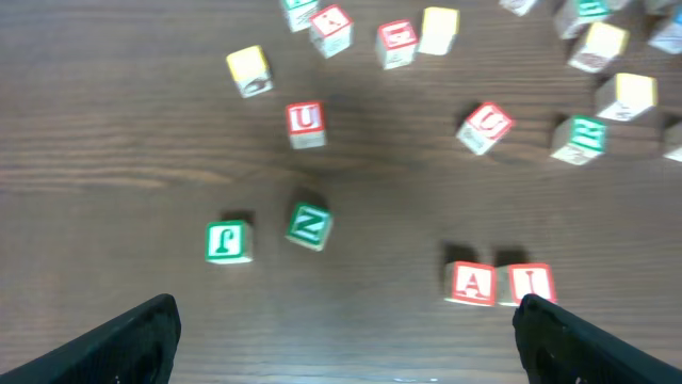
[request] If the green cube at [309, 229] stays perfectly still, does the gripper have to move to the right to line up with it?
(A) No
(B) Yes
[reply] (A) No
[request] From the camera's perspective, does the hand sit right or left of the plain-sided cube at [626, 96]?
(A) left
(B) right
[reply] (A) left
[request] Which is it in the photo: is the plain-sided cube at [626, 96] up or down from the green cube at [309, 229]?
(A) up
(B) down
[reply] (A) up
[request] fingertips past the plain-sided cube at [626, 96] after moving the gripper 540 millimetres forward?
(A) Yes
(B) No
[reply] (A) Yes
